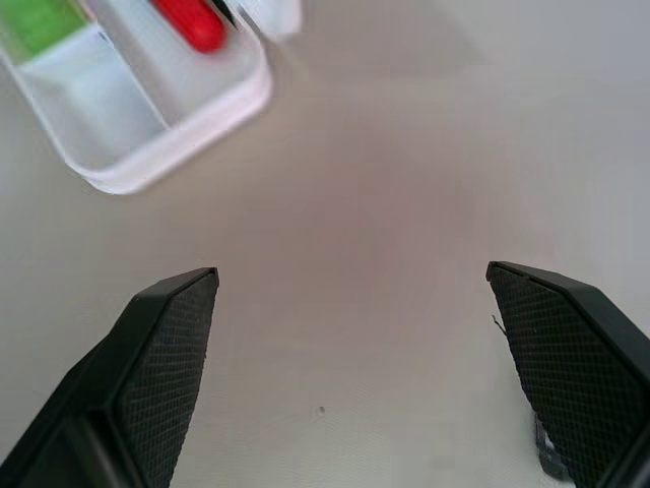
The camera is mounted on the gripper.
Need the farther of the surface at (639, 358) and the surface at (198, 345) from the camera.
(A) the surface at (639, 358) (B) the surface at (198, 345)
B
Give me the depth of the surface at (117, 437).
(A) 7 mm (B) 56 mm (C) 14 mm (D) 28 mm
B
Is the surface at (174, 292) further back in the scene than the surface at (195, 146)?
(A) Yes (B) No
B
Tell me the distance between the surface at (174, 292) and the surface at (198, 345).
15 mm
